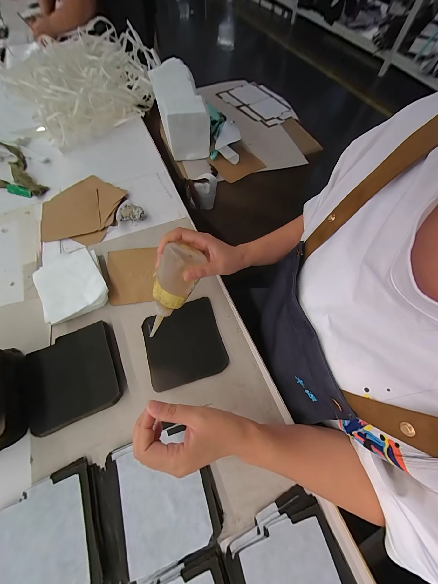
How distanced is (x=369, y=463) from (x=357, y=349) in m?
0.156

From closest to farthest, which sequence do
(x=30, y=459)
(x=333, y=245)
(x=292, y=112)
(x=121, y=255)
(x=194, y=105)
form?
1. (x=333, y=245)
2. (x=30, y=459)
3. (x=121, y=255)
4. (x=194, y=105)
5. (x=292, y=112)

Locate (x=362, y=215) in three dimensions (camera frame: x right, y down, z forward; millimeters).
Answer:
(154, -82, 227)

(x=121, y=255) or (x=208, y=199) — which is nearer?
(x=121, y=255)

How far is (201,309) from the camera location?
1.332 ft

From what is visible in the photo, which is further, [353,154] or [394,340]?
[353,154]

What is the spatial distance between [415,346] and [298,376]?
0.478ft

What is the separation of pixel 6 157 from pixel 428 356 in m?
0.945

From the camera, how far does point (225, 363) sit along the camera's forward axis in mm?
364

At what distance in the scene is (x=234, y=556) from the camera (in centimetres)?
26.3

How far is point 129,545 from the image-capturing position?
0.264 metres

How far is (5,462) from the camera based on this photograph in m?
0.306

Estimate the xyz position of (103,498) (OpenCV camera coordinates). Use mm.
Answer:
(-157, 281, 288)

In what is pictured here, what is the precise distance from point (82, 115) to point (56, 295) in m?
0.552

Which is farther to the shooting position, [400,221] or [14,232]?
[14,232]

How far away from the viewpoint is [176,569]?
259 millimetres

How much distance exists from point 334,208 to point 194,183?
0.421 metres

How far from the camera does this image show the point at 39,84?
63.7 centimetres

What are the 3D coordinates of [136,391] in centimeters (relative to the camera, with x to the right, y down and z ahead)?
(-13.5, 16.3, 34.7)

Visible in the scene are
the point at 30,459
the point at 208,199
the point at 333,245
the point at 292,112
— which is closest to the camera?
the point at 333,245

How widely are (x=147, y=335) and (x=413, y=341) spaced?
0.358 m

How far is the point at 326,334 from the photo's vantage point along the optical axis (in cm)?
25.1

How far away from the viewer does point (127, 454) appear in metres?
0.302
